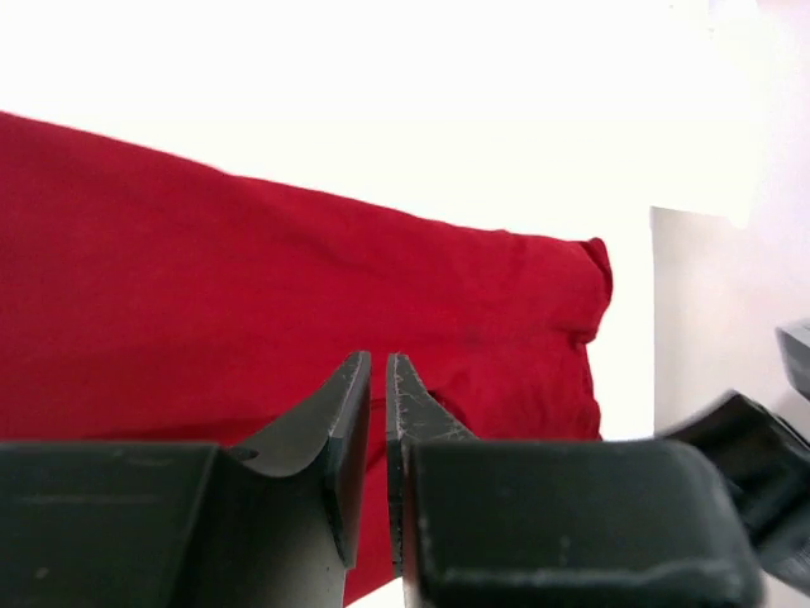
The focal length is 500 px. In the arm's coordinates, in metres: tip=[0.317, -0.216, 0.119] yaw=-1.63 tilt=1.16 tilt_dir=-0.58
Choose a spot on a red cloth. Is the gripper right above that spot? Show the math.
Red cloth: pixel (181, 298)
Spot straight below the gripper: (206, 352)
Gap right in the image ≈ -0.011 m
Gap up in the image ≈ 0.023 m
Image right, in the arm's axes = (cos(yaw), sin(yaw)) = (cos(-1.63), sin(-1.63)) = (-0.059, -0.998)
Image up, in the arm's axes = (-sin(yaw), cos(yaw)) = (0.998, -0.059)
Move = gap right × image right + gap up × image up = -0.011 × (-0.059, -0.998) + 0.023 × (0.998, -0.059) = (0.024, 0.010) m
New position = tip + move = (0.317, -0.216) + (0.024, 0.010) = (0.341, -0.206) m
Length of the move = √(0.024² + 0.010²) = 0.026 m
Lined up (within 0.02 m)? 0.026 ≥ 0.02, so no
